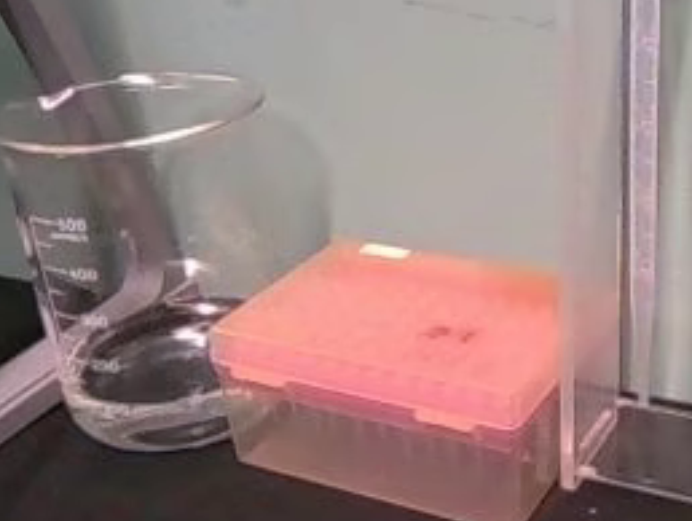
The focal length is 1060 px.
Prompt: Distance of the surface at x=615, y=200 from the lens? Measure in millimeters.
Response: Looks like 352 mm.

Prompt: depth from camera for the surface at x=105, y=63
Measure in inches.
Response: 18.6 in, roughly.

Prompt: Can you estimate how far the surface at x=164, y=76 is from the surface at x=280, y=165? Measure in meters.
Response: I get 0.057 m.

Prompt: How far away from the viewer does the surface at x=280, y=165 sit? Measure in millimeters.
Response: That's 447 mm.

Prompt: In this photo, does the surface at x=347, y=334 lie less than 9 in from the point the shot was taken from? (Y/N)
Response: N

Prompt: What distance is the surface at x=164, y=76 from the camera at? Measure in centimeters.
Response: The depth is 42.1 cm.

